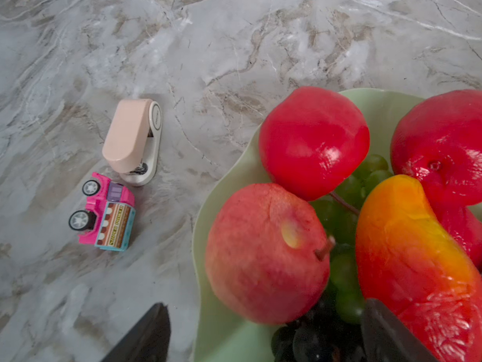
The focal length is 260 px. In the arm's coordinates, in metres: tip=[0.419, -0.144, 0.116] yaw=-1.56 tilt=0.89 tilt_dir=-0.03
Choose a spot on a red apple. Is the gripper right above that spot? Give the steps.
Red apple: at (268, 275)
Where the gripper would land: (263, 311)
Gap right in the image ≈ 0.001 m
Gap up in the image ≈ 0.013 m
Image right, in the arm's axes = (cos(yaw), sin(yaw)) = (cos(-1.56), sin(-1.56)) = (0.011, -1.000)
Image up, in the arm's axes = (-sin(yaw), cos(yaw)) = (1.000, 0.011)
Move = gap right × image right + gap up × image up = 0.001 × (0.011, -1.000) + 0.013 × (1.000, 0.011) = (0.013, -0.001) m
New position = tip + move = (0.419, -0.144) + (0.013, -0.001) = (0.432, -0.145) m
Distance to move = √(0.013² + (-0.001)²) = 0.013 m
Lined up (within 0.02 m)? 0.013 < 0.02, so yes
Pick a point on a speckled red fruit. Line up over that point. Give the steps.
Speckled red fruit: at (315, 131)
Where the gripper would land: (263, 311)
Gap right in the image ≈ 0.023 m
Gap up in the image ≈ 0.072 m
Image right, in the arm's axes = (cos(yaw), sin(yaw)) = (cos(-1.56), sin(-1.56)) = (0.011, -1.000)
Image up, in the arm's axes = (-sin(yaw), cos(yaw)) = (1.000, 0.011)
Move = gap right × image right + gap up × image up = 0.023 × (0.011, -1.000) + 0.072 × (1.000, 0.011) = (0.072, -0.022) m
New position = tip + move = (0.419, -0.144) + (0.072, -0.022) = (0.491, -0.166) m
Distance to move = √(0.072² + (-0.022)²) = 0.075 m
Lined up to begin with (within 0.02 m)? 0.075 ≥ 0.02, so no
